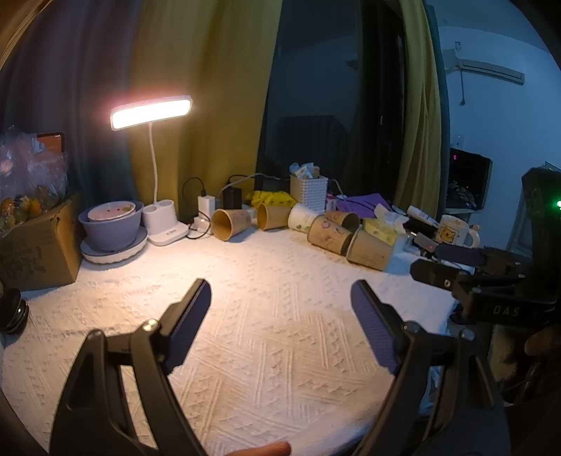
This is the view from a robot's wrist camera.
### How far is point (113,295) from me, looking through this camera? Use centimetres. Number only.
26.3

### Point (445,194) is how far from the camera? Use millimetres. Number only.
986

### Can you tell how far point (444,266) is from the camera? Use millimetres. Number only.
129

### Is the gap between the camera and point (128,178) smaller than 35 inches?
Yes

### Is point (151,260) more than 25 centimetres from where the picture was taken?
Yes

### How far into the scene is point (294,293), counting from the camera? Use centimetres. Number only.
34.0

